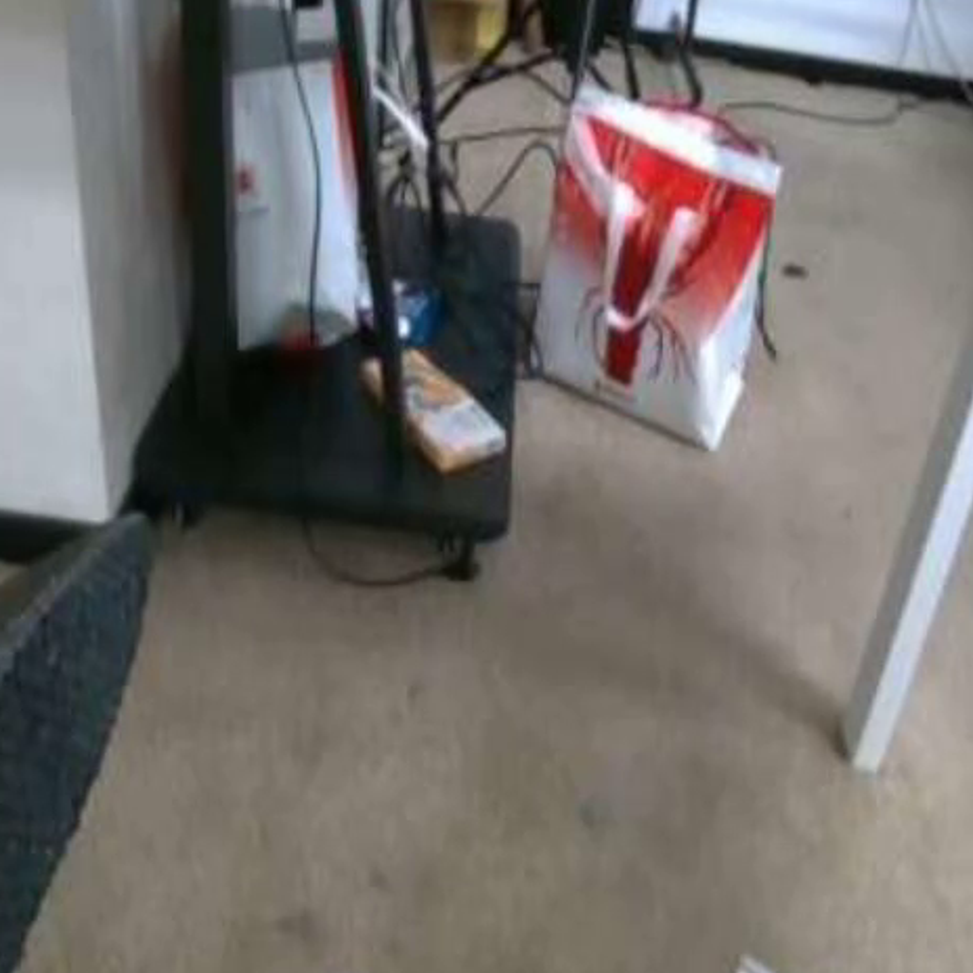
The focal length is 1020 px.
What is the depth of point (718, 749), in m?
1.02
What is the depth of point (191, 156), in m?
1.02
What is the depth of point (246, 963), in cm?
80.1
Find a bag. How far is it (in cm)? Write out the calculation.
Pixel: (665, 193)
Edges: (547, 248), (757, 289)
Size in the image = √((757 − 547)² + (289 − 248)²) = 214 px
Actual size ≈ 28.6 cm
Distance from the camera = focal length × actual size / size in the image = 1020 × 28.6 / 214 = 136.3 cm
